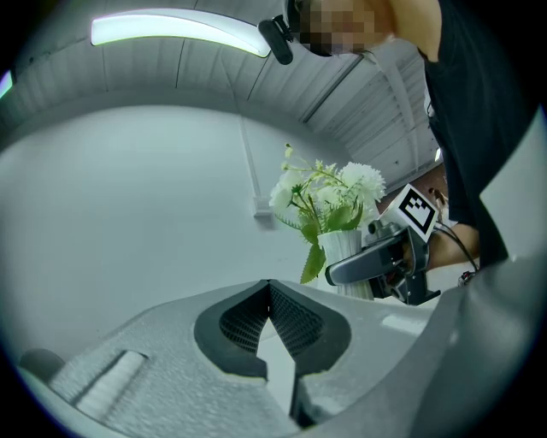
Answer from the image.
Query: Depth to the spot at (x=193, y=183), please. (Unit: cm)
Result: approx. 60.8 cm
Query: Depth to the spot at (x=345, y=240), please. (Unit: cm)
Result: approx. 14.5 cm
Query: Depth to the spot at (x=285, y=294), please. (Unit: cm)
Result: approx. 8.2 cm
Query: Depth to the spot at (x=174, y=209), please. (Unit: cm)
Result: approx. 53.5 cm
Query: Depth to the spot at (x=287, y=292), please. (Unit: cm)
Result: approx. 8.5 cm
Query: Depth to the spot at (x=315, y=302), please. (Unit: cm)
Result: approx. 7.0 cm
